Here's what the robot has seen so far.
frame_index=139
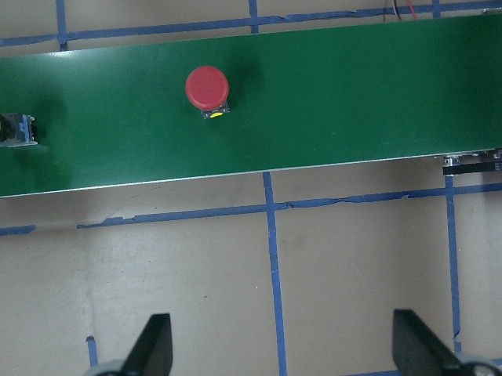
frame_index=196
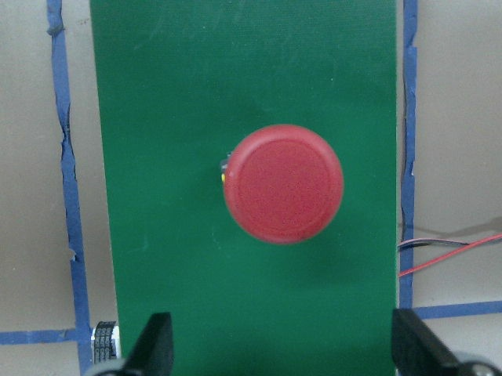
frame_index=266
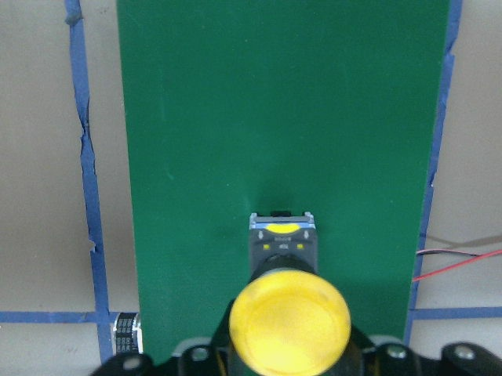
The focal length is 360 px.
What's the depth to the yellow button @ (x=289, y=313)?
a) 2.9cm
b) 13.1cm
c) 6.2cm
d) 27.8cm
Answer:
b) 13.1cm
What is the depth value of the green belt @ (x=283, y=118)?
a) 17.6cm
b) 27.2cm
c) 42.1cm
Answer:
a) 17.6cm
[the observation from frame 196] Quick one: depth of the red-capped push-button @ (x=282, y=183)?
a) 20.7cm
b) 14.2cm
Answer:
b) 14.2cm
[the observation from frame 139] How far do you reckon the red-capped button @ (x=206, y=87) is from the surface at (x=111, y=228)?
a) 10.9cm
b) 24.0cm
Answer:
b) 24.0cm
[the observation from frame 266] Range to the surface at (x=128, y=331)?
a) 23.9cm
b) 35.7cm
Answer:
a) 23.9cm
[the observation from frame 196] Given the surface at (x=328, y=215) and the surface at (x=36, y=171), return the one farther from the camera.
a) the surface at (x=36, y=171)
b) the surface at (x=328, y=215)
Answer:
a) the surface at (x=36, y=171)
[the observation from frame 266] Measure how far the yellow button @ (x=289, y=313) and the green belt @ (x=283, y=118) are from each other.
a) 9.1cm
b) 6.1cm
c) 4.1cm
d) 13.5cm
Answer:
a) 9.1cm
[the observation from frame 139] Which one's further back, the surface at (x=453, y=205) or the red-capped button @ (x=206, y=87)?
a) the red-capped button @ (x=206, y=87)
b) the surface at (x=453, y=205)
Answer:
b) the surface at (x=453, y=205)
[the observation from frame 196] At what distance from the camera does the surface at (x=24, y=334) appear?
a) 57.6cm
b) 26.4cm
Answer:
b) 26.4cm
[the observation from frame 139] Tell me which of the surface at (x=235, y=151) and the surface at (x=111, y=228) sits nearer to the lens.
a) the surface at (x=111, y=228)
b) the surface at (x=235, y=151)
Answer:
b) the surface at (x=235, y=151)
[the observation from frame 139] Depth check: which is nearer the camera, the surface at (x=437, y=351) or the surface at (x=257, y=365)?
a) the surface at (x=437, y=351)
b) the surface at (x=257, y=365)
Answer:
a) the surface at (x=437, y=351)
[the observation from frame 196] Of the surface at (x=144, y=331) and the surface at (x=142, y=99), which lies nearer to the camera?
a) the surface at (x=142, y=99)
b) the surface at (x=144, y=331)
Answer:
b) the surface at (x=144, y=331)
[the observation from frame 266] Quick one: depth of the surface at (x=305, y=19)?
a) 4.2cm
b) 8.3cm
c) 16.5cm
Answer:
c) 16.5cm
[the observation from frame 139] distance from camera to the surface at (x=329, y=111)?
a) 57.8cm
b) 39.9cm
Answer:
b) 39.9cm
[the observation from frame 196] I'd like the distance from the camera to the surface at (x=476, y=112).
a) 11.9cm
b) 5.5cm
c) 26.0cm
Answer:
c) 26.0cm
